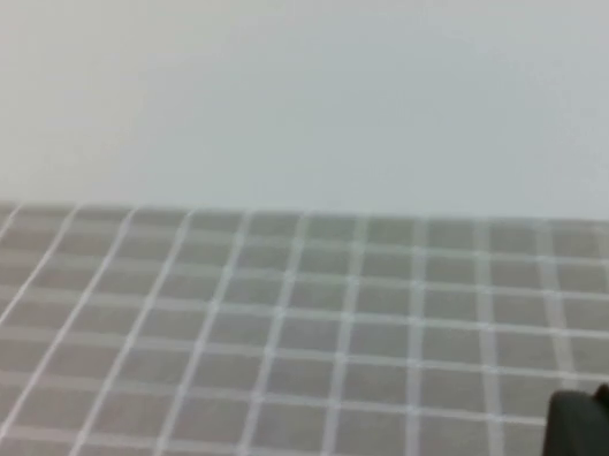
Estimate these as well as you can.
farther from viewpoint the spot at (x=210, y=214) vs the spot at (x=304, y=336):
spot at (x=210, y=214)
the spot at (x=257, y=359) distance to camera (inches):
17.6
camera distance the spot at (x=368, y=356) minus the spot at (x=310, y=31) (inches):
-2.7
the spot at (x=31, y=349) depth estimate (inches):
18.0
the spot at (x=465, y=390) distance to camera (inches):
16.6
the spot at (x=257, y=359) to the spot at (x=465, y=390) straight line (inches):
5.2
